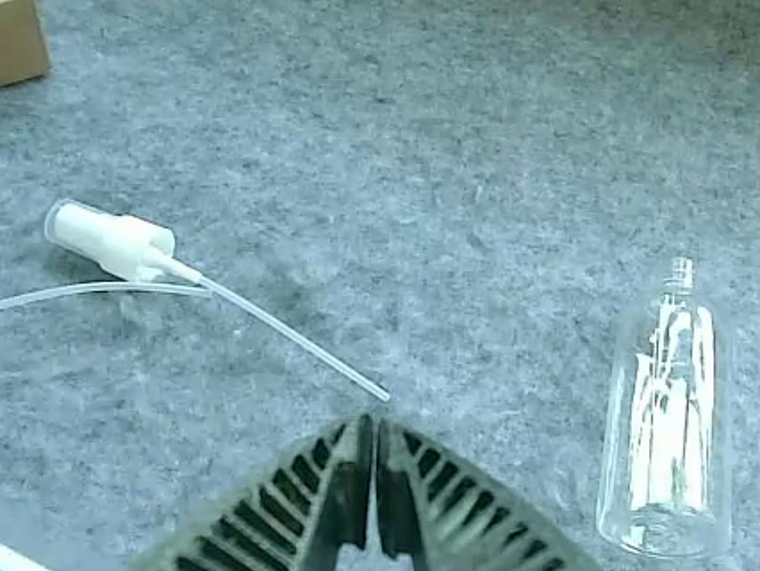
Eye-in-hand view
The depth at the thin tube at (225, 293) is 0.290m.
The bottle at (666, 471) has a width of 0.047m.
The thin tube at (225, 293) lies at a distance from the bottle at (666, 471) of about 0.171m.
